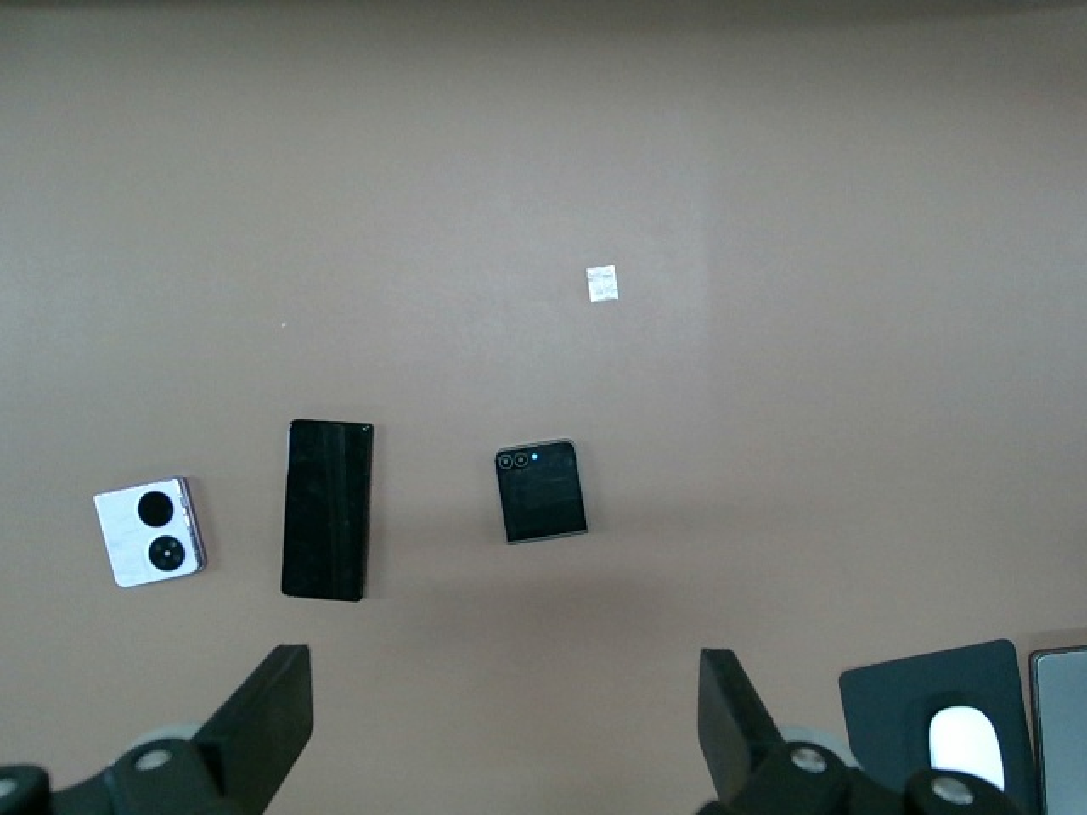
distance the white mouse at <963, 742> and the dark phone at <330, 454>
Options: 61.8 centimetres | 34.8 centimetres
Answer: 61.8 centimetres
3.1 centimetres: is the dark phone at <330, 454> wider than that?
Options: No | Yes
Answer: Yes
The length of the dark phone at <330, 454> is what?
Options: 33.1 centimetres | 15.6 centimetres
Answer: 15.6 centimetres
